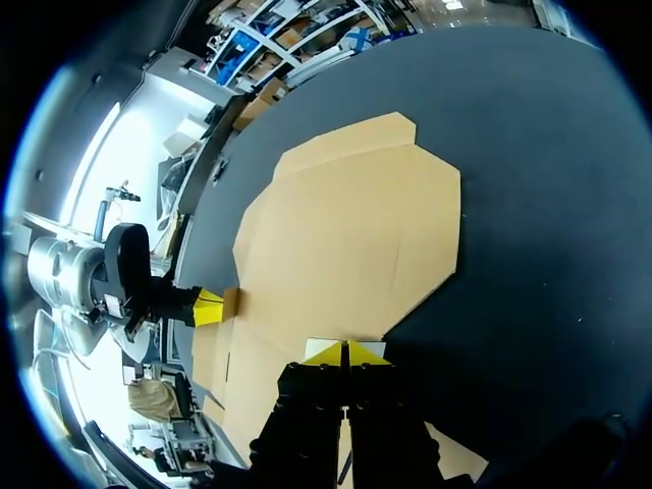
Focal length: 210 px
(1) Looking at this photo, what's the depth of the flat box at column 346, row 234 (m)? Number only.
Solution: 0.154
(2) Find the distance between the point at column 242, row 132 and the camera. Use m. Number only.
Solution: 0.522
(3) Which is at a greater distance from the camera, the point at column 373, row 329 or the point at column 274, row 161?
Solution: point at column 274, row 161
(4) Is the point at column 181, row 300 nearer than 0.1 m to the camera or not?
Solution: Nope.
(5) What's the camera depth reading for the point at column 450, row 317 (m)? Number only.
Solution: 0.098
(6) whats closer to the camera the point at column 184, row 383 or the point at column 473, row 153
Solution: point at column 473, row 153
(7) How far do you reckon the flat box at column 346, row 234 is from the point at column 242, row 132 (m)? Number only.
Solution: 0.609
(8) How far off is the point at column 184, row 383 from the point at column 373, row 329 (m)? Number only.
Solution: 2.668
